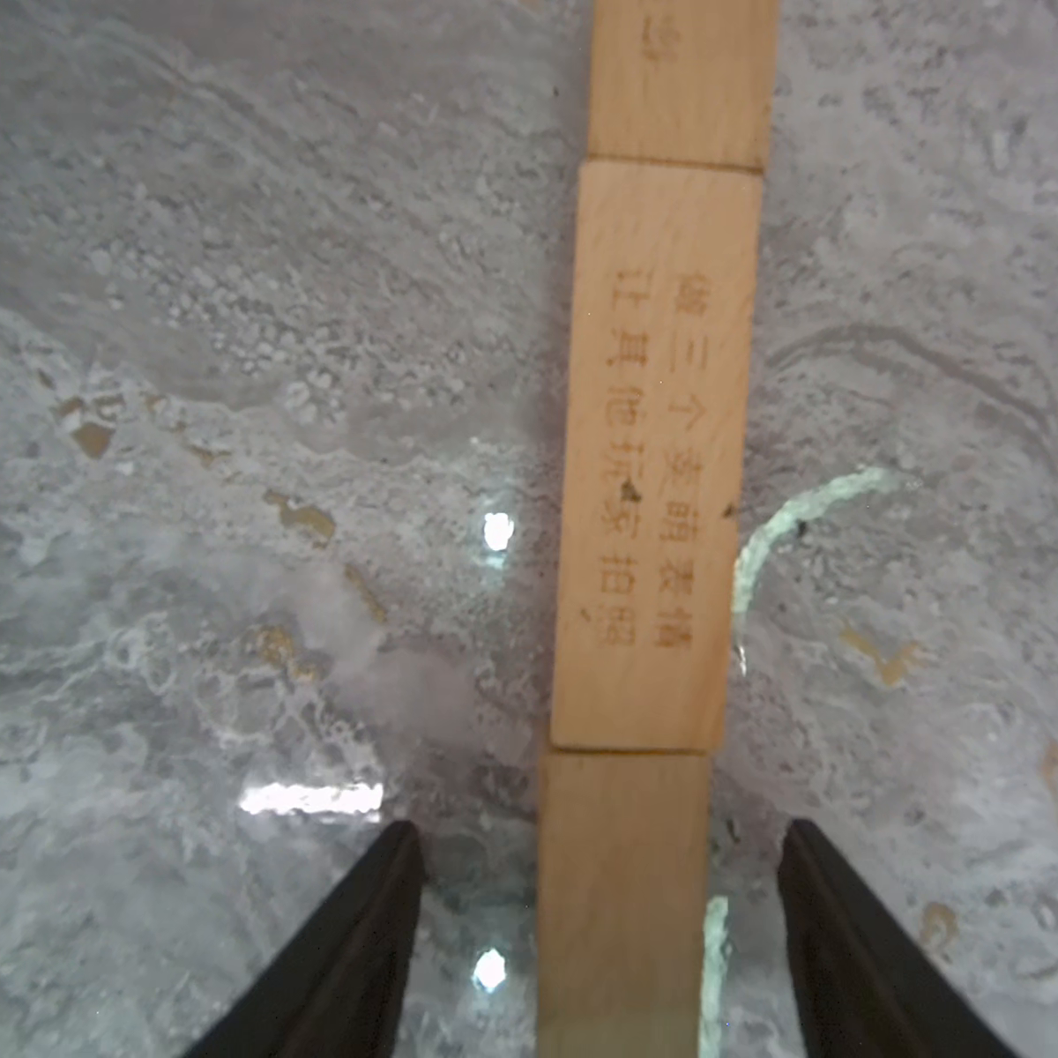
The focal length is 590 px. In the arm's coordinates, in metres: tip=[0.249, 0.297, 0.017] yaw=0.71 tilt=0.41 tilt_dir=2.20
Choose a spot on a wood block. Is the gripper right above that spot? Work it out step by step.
Wood block: pixel (666, 226)
Where the gripper would land: (597, 857)
Gap right in the picture ~ 0.008 m
Gap up in the picture ~ 0.087 m
Picture right, in the arm's axes = (cos(yaw), sin(yaw)) = (cos(0.71), sin(0.71)) = (0.758, 0.652)
Picture up, in the arm's axes = (-sin(yaw), cos(yaw)) = (-0.652, 0.758)
Move = gap right * picture right + gap up * picture up = 0.008 * (0.758, 0.652) + 0.087 * (-0.652, 0.758) = (-0.051, 0.071) m
New position = tip + move = (0.249, 0.297) + (-0.051, 0.071) = (0.198, 0.368) m
Distance to move = sqrt((-0.051)**2 + 0.071**2) = 0.087 m
Lined up (within 0.02 m)? 0.087 >= 0.02, so no
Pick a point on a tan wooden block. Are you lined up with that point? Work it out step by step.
Tan wooden block: pixel (684, 56)
Where the gripper would land: (597, 857)
Gap right in the picture ~ 0.010 m
Gap up in the picture ~ 0.108 m
Picture right, in the arm's axes = (cos(yaw), sin(yaw)) = (cos(0.71), sin(0.71)) = (0.758, 0.652)
Picture up, in the arm's axes = (-sin(yaw), cos(yaw)) = (-0.652, 0.758)
Move = gap right * picture right + gap up * picture up = 0.010 * (0.758, 0.652) + 0.108 * (-0.652, 0.758) = (-0.063, 0.088) m
New position = tip + move = (0.249, 0.297) + (-0.063, 0.088) = (0.186, 0.385) m
Distance to move = sqrt((-0.063)**2 + 0.088**2) = 0.108 m
Lined up (within 0.02 m)? 0.108 >= 0.02, so no
